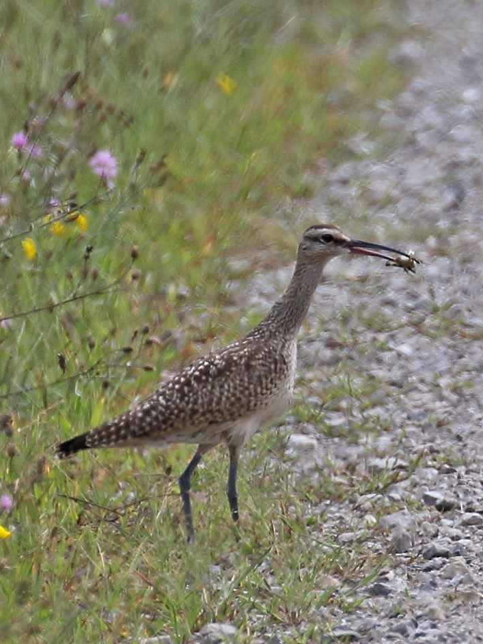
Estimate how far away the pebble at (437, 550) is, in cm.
1025.8
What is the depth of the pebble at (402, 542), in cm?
1039.8
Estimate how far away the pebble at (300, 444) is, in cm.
1214.1
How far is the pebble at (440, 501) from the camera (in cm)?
1107.0
